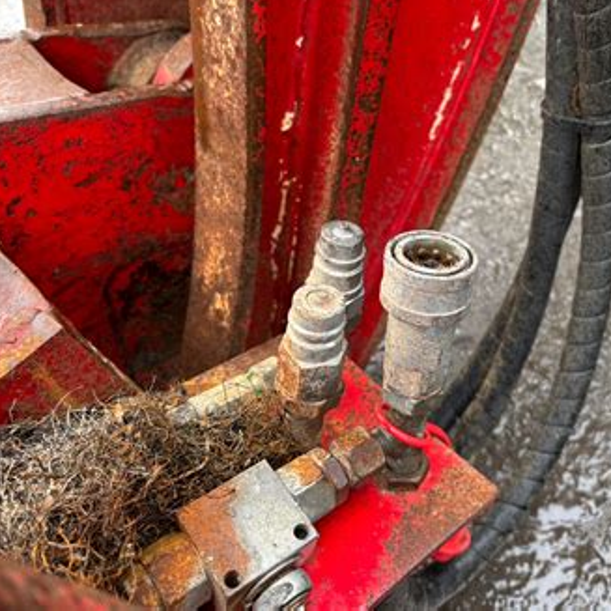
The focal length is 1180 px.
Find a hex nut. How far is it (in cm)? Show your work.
Position in the image: (311, 484)
Endpoints: (298, 458), (324, 514)
Size in the image = √((324 - 298)² + (514 - 458)²) = 62 px
Physical size ≈ 2.5 cm
Distance = focal length × physical size / size in the image = 1180 × 2.5 / 62 = 47.6 cm
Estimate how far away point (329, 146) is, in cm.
55.3
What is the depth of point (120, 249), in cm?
61.1
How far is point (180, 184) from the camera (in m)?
0.609
